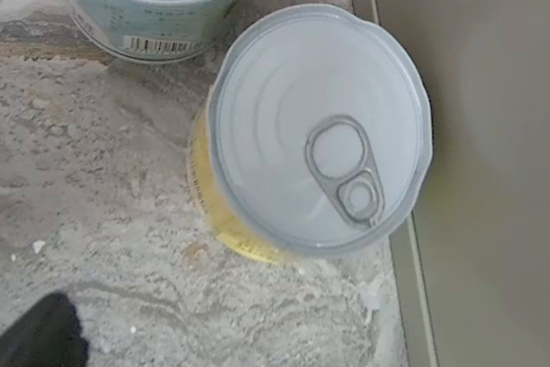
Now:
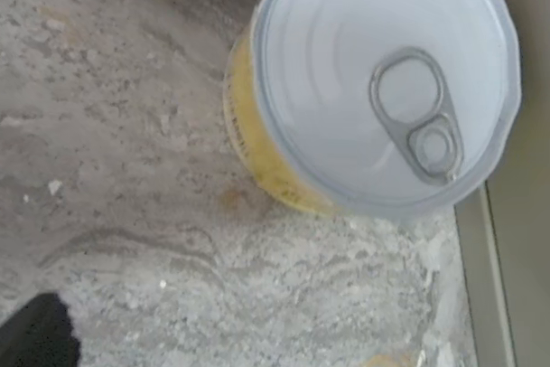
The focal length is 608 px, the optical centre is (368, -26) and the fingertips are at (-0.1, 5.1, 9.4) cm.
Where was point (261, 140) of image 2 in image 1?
[217, 198]
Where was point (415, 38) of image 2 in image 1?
[344, 107]
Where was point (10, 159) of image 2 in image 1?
[0, 223]
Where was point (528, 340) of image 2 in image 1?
out of view
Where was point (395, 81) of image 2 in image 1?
[326, 144]
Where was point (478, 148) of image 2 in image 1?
[397, 197]
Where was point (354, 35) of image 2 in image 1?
[292, 106]
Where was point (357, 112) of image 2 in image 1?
[295, 171]
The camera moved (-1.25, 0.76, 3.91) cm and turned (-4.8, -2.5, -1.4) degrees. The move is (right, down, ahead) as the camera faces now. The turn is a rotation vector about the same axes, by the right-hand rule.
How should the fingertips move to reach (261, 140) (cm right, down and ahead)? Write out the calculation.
Same point in image 1: (217, 198)
Lens distortion: small
Without the rotation = (217, 198) rotated by (4.8, 2.5, 1.4) degrees = (244, 137)
Parallax in x = 244 - 261 = -17 px
Pixels from centre = 244 - 368 = -124 px
Depth = (focal length * move right - pixels from centre * move ahead) / parallax = (608 * (-1.25) - (-124) * 3.91) / (-17) = (-760 - (-484.84)) / (-17) = -275.16 / (-17) = 16.2 cm
Right of the camera ≈ -2.8 cm
Down from the camera ≈ 4.1 cm
Offset = (right, down, depth) - fingertips = (-2.8, 4.1, 16.2) - (-0.1, 5.1, 9.4) = (-2.7, -1.0, 6.8) cm
Between the fingers? no
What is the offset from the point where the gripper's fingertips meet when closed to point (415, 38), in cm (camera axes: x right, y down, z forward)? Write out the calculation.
Same point in image 1: (344, 107)
Lens distortion: small
Without the rotation = (344, 107) rotated by (4.8, 2.5, 1.4) degrees = (368, 54)
Parallax in x = 368 - 415 = -47 px
Pixels from centre = 368 - 368 = 0 px
Depth = (focal length * move right - pixels from centre * move ahead) / parallax = (608 * (-1.25) - 0 * 3.91) / (-47) = (-760 - 0) / (-47) = -760 / (-47) = 16.2 cm
Right of the camera = (x - centre x) * depth / focal length = (415 - 368) * 16.2 / 608 = 1.3 cm
Down from the camera = (y - centre y) * depth / focal length = (38 - (-26)) * 16.2 / 608 = 1.7 cm
Offset = (right, down, depth) - fingertips = (1.3, 1.7, 16.2) - (-0.1, 5.1, 9.4) = (1.4, -3.4, 6.8) cm
Between the fingers? no
